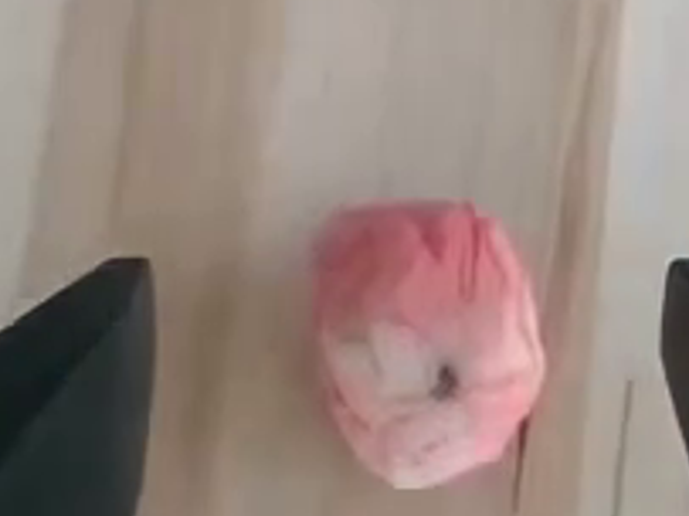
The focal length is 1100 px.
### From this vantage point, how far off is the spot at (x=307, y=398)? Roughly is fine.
About 14 cm from the camera.

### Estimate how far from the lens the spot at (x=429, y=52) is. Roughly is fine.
Estimated at 14 cm.

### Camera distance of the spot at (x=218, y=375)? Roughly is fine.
Estimated at 13 cm.

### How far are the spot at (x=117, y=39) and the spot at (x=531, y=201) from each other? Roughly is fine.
Roughly 6 cm in a straight line.

